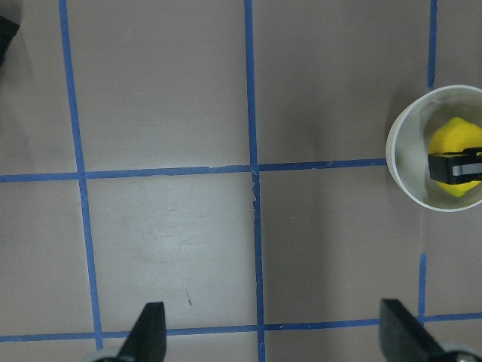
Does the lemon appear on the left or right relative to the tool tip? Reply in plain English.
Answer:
Hmm, right.
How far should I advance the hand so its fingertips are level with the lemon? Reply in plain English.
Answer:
Approximately 27.1 cm.
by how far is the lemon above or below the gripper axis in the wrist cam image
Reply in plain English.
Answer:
That's 8.4 cm up, gripper frame.
